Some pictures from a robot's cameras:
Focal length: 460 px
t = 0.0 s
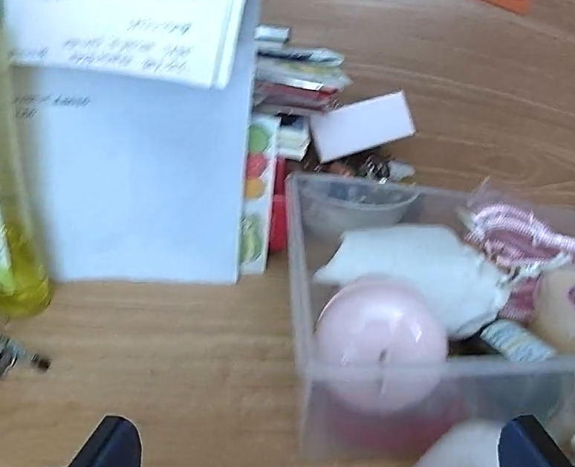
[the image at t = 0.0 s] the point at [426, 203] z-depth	11.7 inches
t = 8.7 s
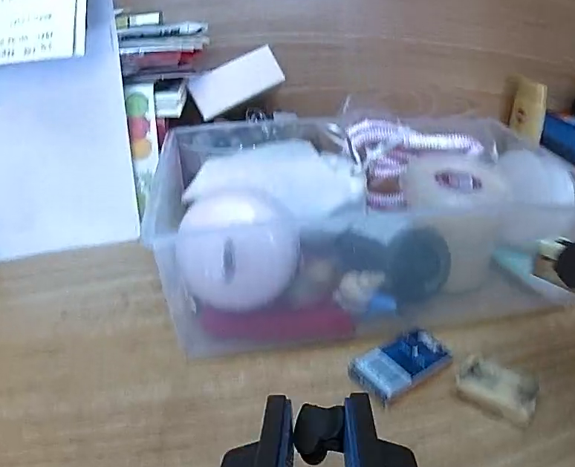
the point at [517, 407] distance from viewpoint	7.0 inches
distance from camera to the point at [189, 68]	12.3 inches
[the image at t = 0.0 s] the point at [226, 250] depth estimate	11.7 inches
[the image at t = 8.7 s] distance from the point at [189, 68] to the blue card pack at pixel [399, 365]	9.7 inches
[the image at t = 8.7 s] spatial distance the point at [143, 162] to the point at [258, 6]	7.5 inches
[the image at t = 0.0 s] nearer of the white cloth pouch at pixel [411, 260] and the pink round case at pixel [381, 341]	the pink round case
